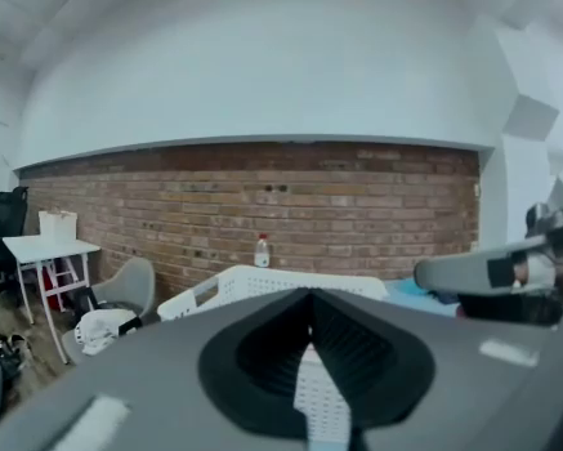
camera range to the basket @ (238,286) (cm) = 49.6
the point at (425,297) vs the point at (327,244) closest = point at (425,297)
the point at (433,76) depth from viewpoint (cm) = 59.0
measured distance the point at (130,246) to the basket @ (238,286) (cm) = 108.5
